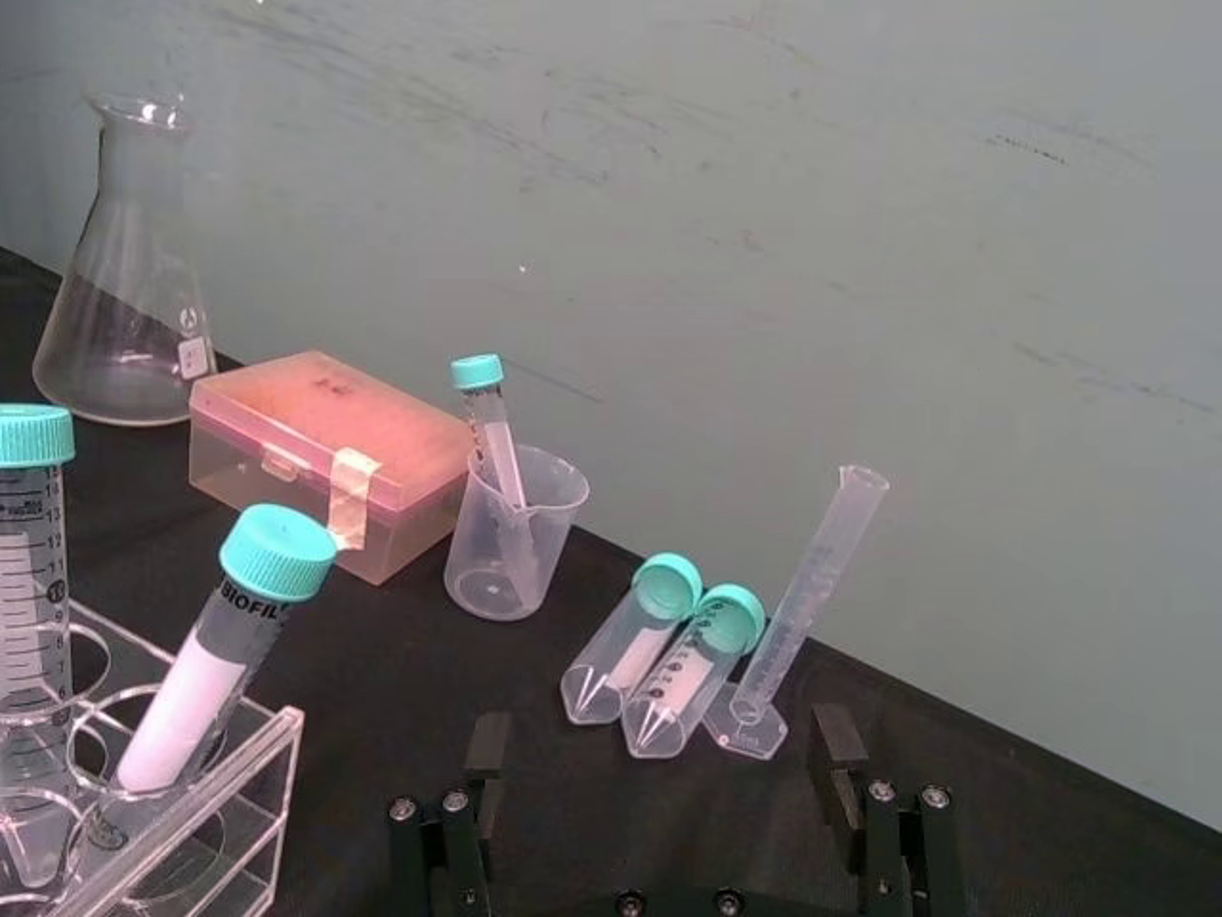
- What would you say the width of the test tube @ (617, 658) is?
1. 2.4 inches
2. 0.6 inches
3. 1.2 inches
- 3. 1.2 inches
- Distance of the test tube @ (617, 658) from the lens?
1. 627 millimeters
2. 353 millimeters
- 2. 353 millimeters
